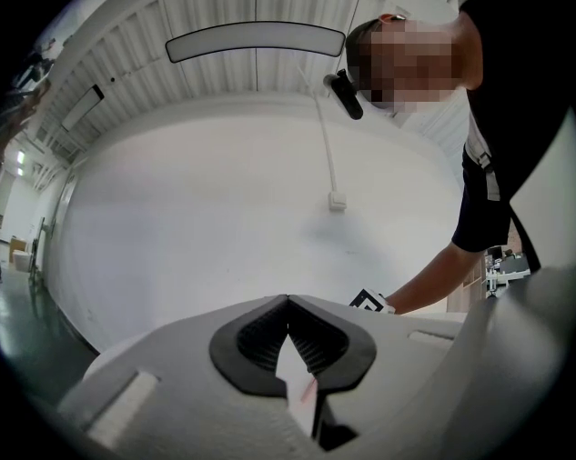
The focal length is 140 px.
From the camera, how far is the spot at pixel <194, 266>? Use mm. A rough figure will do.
592 mm
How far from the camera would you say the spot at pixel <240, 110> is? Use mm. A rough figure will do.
942 mm
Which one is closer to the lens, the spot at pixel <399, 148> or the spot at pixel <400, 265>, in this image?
the spot at pixel <400, 265>
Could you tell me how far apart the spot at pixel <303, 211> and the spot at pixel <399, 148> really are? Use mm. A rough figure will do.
1298 mm
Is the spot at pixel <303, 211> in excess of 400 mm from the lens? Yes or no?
yes
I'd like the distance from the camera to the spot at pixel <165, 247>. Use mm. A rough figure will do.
596 mm
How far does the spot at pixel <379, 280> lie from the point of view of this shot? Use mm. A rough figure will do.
666 mm
